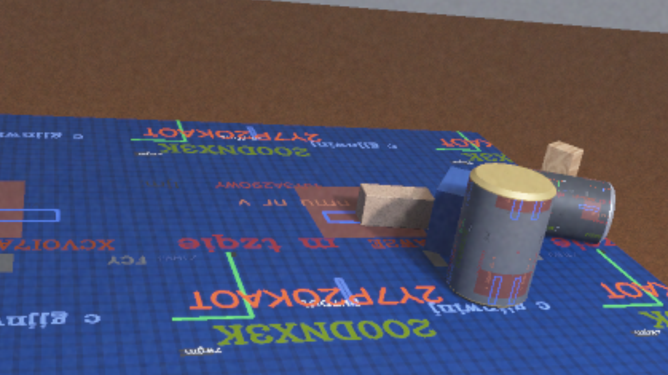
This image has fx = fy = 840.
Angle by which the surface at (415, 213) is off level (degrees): 90
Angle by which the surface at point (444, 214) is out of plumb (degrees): 0
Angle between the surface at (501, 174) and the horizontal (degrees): 0
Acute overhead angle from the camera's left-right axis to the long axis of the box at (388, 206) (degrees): 10
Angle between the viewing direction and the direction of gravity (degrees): 68
